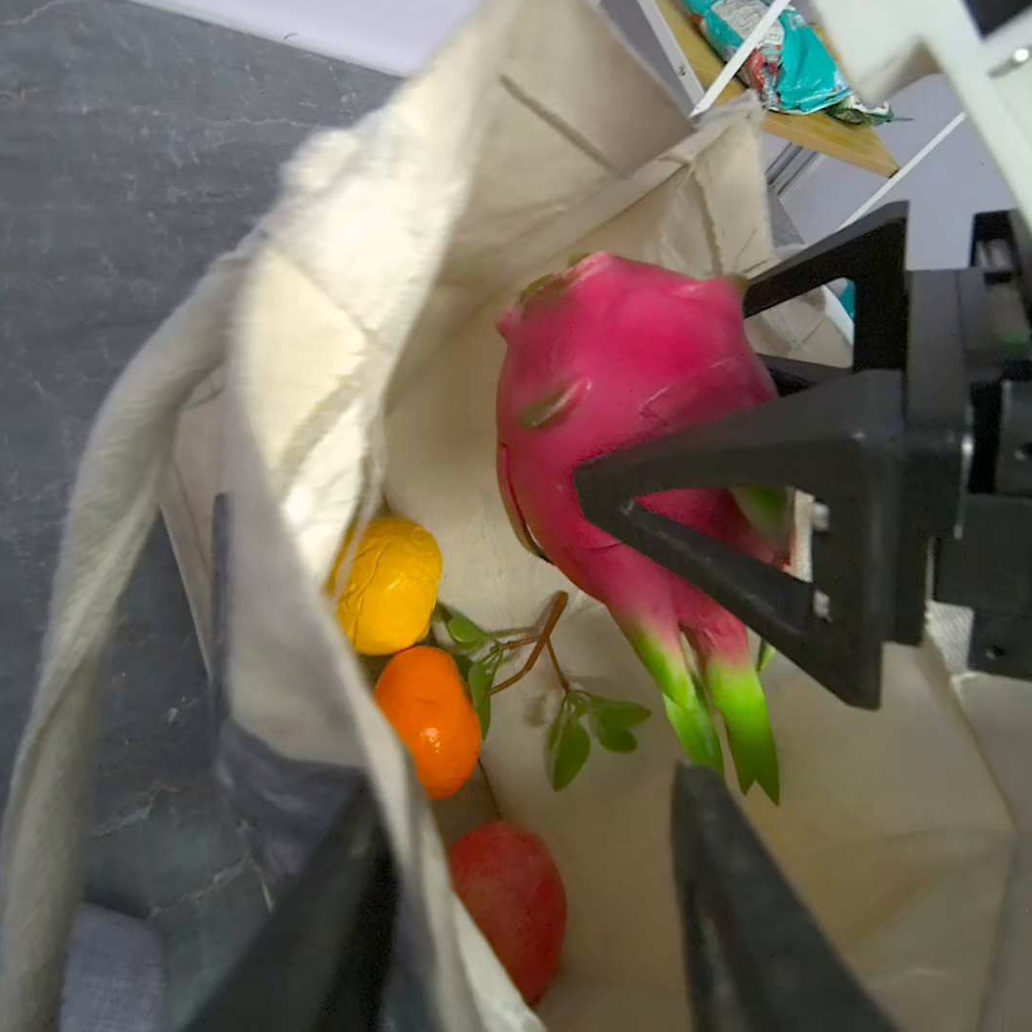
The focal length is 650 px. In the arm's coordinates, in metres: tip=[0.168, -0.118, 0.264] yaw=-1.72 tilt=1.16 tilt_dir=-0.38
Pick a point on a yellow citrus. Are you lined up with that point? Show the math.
Yellow citrus: pixel (389, 586)
Where the gripper would land if lowered vertically: (244, 914)
Gap right in the picture ≈ 0.028 m
Gap up in the picture ≈ 0.116 m
Picture right, in the arm's axes = (cos(yaw), sin(yaw)) = (cos(-1.72), sin(-1.72)) = (-0.149, -0.989)
Picture up, in the arm's axes = (-sin(yaw), cos(yaw)) = (0.989, -0.149)
Move = gap right × picture right + gap up × picture up = 0.028 × (-0.149, -0.989) + 0.116 × (0.989, -0.149) = (0.111, -0.045) m
Goal = tip + move = (0.168, -0.118) + (0.111, -0.045) = (0.279, -0.163) m
Length of the move = √(0.111² + (-0.045)²) = 0.120 m
Lined up (within 0.02 m)? 0.120 ≥ 0.02, so no
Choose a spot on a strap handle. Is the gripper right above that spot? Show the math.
Strap handle: pixel (68, 675)
Where the gripper would land if lowered vertically: (244, 914)
Gap right in the picture ≈ -0.063 m
Gap up in the picture ≈ 0.017 m
Picture right, in the arm's axes = (cos(yaw), sin(yaw)) = (cos(-1.72), sin(-1.72)) = (-0.149, -0.989)
Picture up, in the arm's axes = (-sin(yaw), cos(yaw)) = (0.989, -0.149)
Move = gap right × picture right + gap up × picture up = -0.063 × (-0.149, -0.989) + 0.017 × (0.989, -0.149) = (0.026, 0.060) m
Goal = tip + move = (0.168, -0.118) + (0.026, 0.060) = (0.194, -0.058) m
Length of the move = √(0.026² + 0.060²) = 0.065 m
Lined up (within 0.02 m)? 0.065 ≥ 0.02, so no
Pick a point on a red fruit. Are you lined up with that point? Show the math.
Red fruit: pixel (510, 907)
Where the gripper would land if lowered vertically: (244, 914)
Gap right in the picture ≈ 0.096 m
Gap up in the picture ≈ 0.000 m
Picture right, in the arm's axes = (cos(yaw), sin(yaw)) = (cos(-1.72), sin(-1.72)) = (-0.149, -0.989)
Picture up, in the arm's axes = (-sin(yaw), cos(yaw)) = (0.989, -0.149)
Move = gap right × picture right + gap up × picture up = 0.096 × (-0.149, -0.989) + 0.000 × (0.989, -0.149) = (-0.014, -0.095) m
Goal = tip + move = (0.168, -0.118) + (-0.014, -0.095) = (0.154, -0.213) m
Length of the move = √((-0.014)² + (-0.095)²) = 0.096 m
Lined up (within 0.02 m)? 0.096 ≥ 0.02, so no
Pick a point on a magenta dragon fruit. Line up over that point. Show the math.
Magenta dragon fruit: pixel (599, 344)
Where the gripper would land if lowered vertically: (244, 914)
Gap right in the picture ≈ 0.027 m
Gap up in the picture ≈ 0.105 m
Picture right, in the arm's axes = (cos(yaw), sin(yaw)) = (cos(-1.72), sin(-1.72)) = (-0.149, -0.989)
Picture up, in the arm's axes = (-sin(yaw), cos(yaw)) = (0.989, -0.149)
Move = gap right × picture right + gap up × picture up = 0.027 × (-0.149, -0.989) + 0.105 × (0.989, -0.149) = (0.100, -0.042) m
Goal = tip + move = (0.168, -0.118) + (0.100, -0.042) = (0.268, -0.160) m
Length of the move = √(0.100² + (-0.042)²) = 0.108 m
Lined up before moving (within 0.02 m)? 0.108 ≥ 0.02, so no
